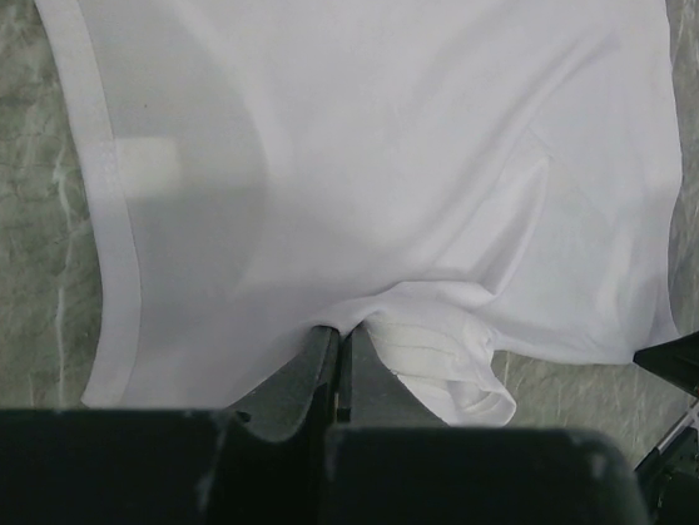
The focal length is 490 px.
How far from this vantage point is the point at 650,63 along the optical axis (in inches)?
18.67

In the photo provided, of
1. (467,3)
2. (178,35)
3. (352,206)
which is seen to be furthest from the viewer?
(467,3)

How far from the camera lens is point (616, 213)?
0.447m

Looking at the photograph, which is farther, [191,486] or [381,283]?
[381,283]

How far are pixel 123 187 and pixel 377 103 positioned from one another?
14.6cm

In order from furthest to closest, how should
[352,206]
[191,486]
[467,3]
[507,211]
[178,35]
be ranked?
[507,211] → [467,3] → [352,206] → [178,35] → [191,486]

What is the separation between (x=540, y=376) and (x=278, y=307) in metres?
0.243

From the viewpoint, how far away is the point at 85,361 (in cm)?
20.1

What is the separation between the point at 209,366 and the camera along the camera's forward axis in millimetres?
231

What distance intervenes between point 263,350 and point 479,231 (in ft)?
0.566

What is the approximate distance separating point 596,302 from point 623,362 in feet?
0.268

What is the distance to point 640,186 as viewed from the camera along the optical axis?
1.551 ft

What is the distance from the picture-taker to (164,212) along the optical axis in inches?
8.54

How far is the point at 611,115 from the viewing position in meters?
0.435

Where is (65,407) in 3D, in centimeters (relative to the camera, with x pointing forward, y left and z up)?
(19.8, 11.4, -5.8)

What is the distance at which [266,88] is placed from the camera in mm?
242

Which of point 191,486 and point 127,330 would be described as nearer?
point 191,486

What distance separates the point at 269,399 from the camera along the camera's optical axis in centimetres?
8.5

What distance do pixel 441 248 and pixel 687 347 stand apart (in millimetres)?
286

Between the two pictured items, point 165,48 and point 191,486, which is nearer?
point 191,486

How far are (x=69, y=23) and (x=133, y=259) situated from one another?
95mm

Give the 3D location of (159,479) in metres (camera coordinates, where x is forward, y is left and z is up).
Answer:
(0.031, 0.012, -0.014)

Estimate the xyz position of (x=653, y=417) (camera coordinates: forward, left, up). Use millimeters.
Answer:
(513, -329, -169)
